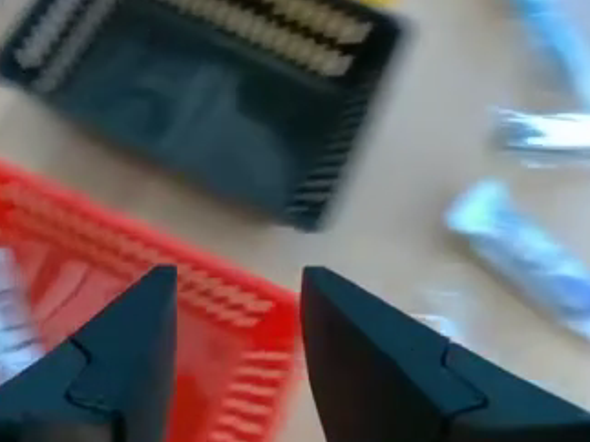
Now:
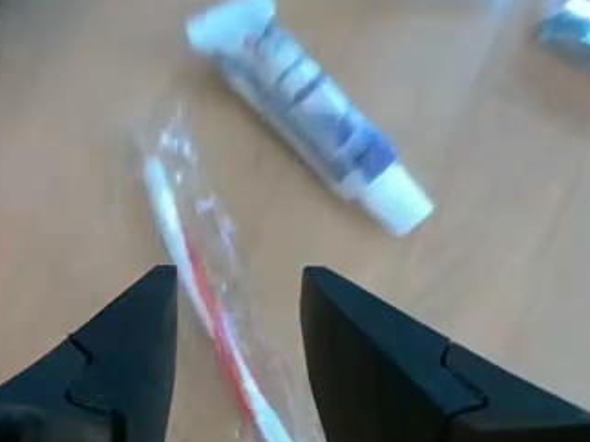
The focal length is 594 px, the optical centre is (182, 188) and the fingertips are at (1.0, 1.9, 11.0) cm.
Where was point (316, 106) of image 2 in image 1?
[556, 269]
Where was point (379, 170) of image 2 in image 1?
out of view
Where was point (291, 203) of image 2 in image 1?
[535, 339]
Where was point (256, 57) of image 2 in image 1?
[505, 237]
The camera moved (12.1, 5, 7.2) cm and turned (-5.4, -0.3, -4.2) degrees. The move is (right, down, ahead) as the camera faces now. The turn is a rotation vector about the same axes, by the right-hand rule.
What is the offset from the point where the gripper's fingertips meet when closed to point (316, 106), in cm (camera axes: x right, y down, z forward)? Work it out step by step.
Same point in image 1: (556, 269)
Lens distortion: small
Without the rotation = (556, 269) rotated by (5.4, 0.3, 4.2) degrees = (552, 240)
Parallax in x = 552 − 316 = 236 px
Pixels from centre = 552 − 182 = 370 px
Depth = (focal length × move right − pixels from centre × move ahead) ÷ parallax = (594 × 12.1 − 370 × 7.2) ÷ 236 = (7187.4 − 2664) ÷ 236 = 4523.4 ÷ 236 = 19.2 cm
Right of the camera = (x − centre x) × depth ÷ focal length = (316 − 182) × 19.2 ÷ 594 = 4.3 cm
Down from the camera = (y − centre y) × depth ÷ focal length = (106 − 188) × 19.2 ÷ 594 = -2.7 cm
From the fingertips = (right, down, depth) − fingertips = (4.3, -2.7, 19.2) − (1.0, 1.9, 11.0) = (3.3, -4.6, 8.2) cm
Is that point where the fingertips would close? no
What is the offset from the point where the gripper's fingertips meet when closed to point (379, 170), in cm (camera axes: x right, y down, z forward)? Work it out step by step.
Same point in image 1: out of view, so can't triangulate
Depth by eye ≈ 18.6 cm
Right of the camera = (x − centre x) × depth ÷ focal length = (379 − 182) × 18.6 ÷ 594 = 6.2 cm
Down from the camera = (y − centre y) × depth ÷ focal length = (170 − 188) × 18.6 ÷ 594 = -0.6 cm
From the fingertips = (right, down, depth) − fingertips = (6.2, -0.6, 18.6) − (1.0, 1.9, 11.0) = (5.2, -2.5, 7.6) cm
Is that point where the fingertips would close? no
